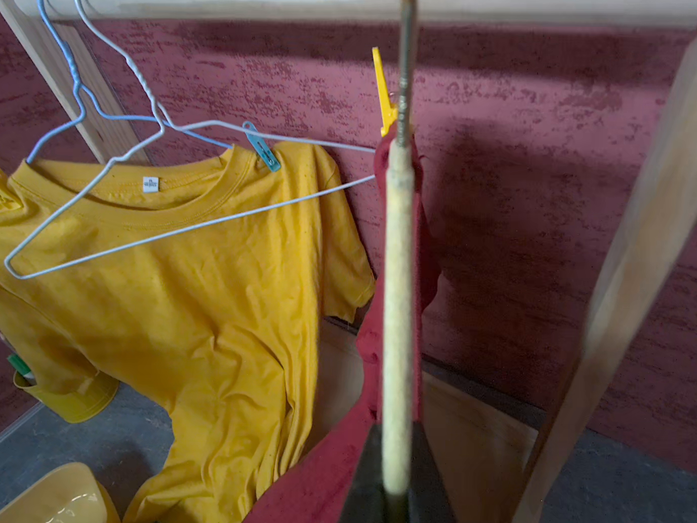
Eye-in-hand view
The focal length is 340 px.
**distance from camera to the point at x=337, y=268, in cm? Digits only.**
48.9

**distance camera the point at x=311, y=4
(in cm) Digits only.**
15.5

**What's the spatial distance between the point at x=27, y=315 and the point at x=165, y=193, in cm? Digits only.**
21.9

**The point at x=270, y=324 is how far from the camera, in cm? Digits only.**
52.8

**Where along the depth axis is the point at x=27, y=315, counting from the camera, in cm? Digits only.**
44.8

